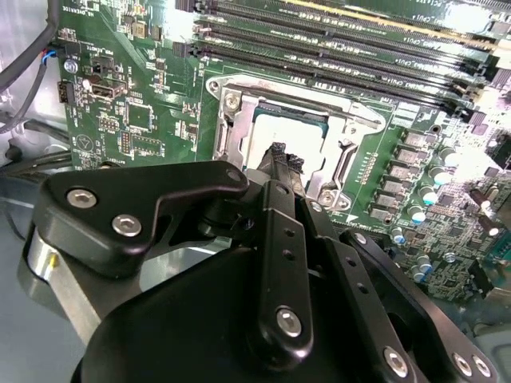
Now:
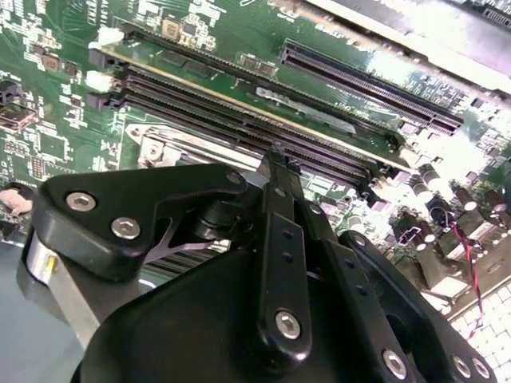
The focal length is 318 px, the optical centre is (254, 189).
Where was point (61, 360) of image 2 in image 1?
hidden
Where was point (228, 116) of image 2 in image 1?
[304, 49]
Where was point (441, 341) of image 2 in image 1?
on the gripper
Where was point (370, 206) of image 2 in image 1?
[466, 121]
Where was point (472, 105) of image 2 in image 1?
out of view
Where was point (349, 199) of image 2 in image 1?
[438, 129]
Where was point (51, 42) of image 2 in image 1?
[139, 10]
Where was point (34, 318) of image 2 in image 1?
hidden
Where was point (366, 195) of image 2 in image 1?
[460, 112]
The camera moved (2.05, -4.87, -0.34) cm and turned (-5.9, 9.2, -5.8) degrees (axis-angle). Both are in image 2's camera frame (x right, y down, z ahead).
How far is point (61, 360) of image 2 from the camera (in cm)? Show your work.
Match in image 1: hidden, so can't triangulate
Estimated depth ≈ 18.3 cm
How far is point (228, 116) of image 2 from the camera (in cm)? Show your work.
Match in image 1: (304, 49)
Lens distortion: small
With the camera's turn undone = (304, 49) rotated by (5.9, -9.2, 5.8) degrees = (270, 14)
Shift in y = 14 - 116 = -102 px
Pixels from centre = 14 - 189 = -175 px
Depth = (focal length · move down - pixels from centre · move ahead) / shift = (318 · (-4.87) - (-175) · (-0.34)) / (-102) = (-1548.66 - 59.5) / (-102) = -1608.16 / (-102) = 15.8 cm
